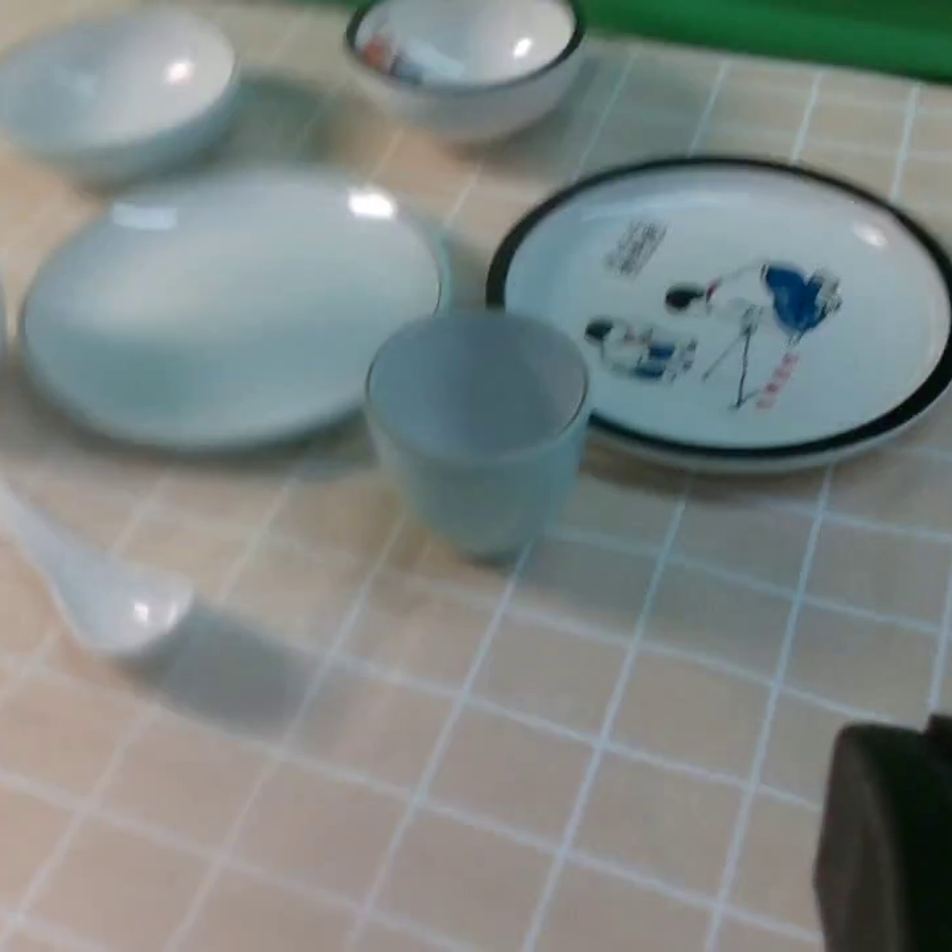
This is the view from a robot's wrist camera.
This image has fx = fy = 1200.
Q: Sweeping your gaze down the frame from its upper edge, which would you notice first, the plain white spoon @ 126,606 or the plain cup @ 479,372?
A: The plain cup
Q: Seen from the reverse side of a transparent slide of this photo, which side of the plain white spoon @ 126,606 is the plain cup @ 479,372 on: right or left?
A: Left
